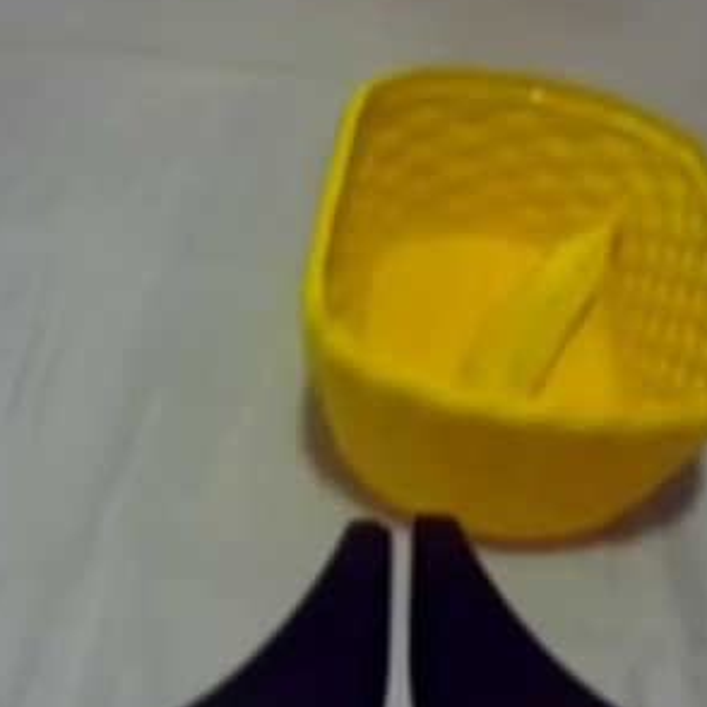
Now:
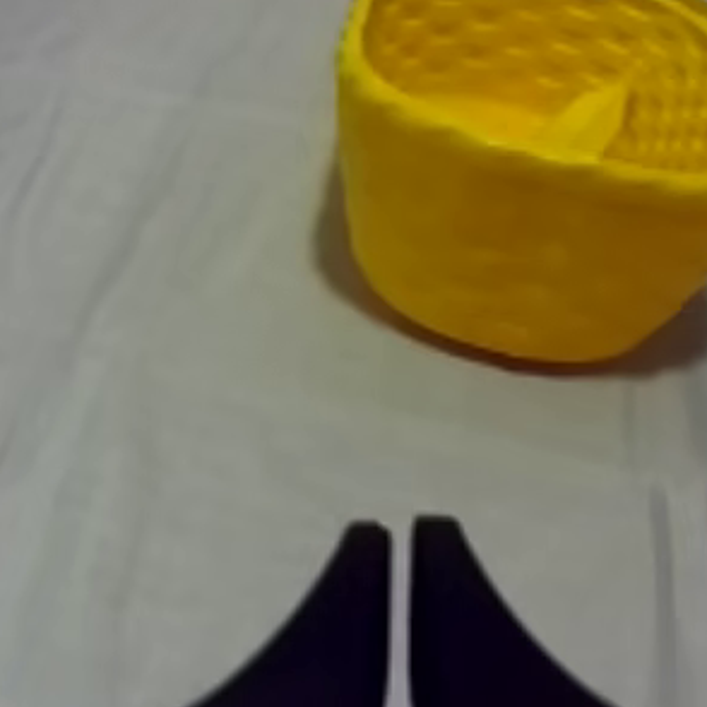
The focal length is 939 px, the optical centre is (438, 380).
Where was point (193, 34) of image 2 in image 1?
[177, 176]
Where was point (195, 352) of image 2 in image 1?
[196, 558]
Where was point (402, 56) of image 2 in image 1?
[382, 205]
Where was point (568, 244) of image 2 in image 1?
[538, 463]
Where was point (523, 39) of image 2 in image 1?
[505, 174]
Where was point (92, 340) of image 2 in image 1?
[99, 551]
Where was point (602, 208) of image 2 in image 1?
[568, 437]
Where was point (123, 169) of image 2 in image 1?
[115, 351]
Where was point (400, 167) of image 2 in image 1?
[371, 402]
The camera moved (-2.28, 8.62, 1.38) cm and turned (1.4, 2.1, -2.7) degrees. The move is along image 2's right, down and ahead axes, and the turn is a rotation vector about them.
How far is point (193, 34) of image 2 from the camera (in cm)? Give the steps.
In image 1: (177, 176)
Lens distortion: too large to triangulate
Depth ≈ 49.6 cm
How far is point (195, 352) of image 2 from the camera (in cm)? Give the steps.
In image 1: (196, 558)
Lens distortion: too large to triangulate
Depth ≈ 34.4 cm
